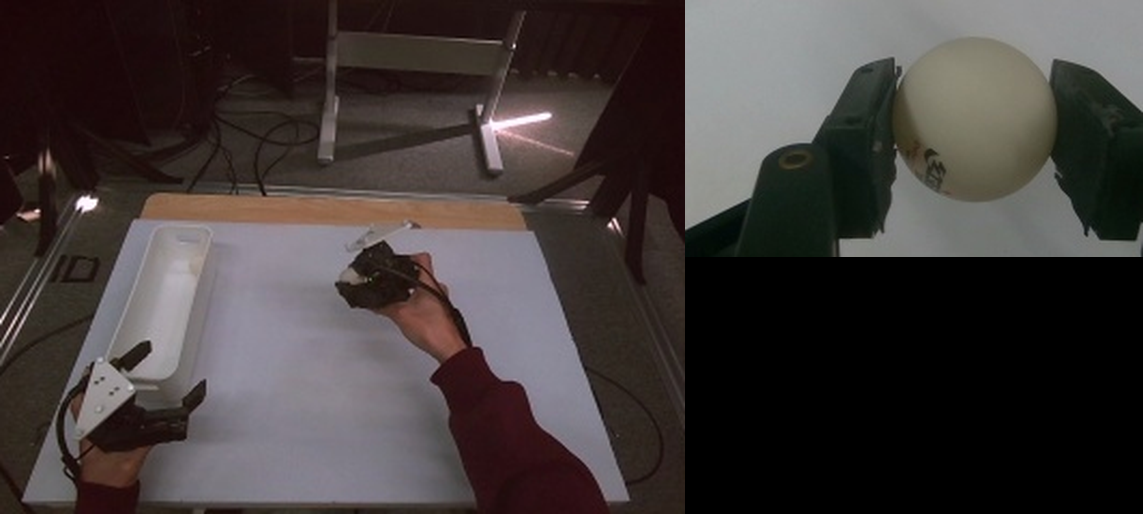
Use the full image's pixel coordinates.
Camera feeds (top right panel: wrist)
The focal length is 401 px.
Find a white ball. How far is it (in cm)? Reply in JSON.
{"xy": [976, 121], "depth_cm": 8.1}
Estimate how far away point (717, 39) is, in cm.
23.8
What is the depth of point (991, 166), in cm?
8.2
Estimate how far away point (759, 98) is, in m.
0.224
